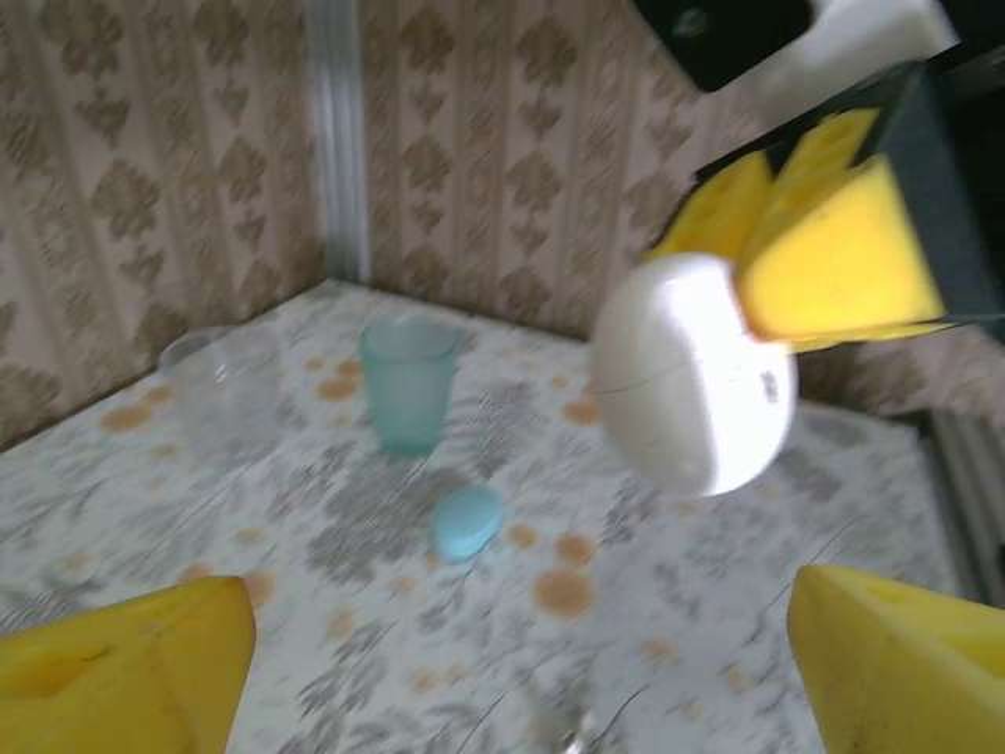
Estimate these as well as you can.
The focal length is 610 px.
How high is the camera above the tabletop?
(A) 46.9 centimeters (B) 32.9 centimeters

B

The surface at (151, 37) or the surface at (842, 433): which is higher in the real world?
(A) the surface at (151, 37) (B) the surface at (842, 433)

A

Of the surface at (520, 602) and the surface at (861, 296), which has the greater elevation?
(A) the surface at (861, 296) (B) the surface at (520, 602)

A

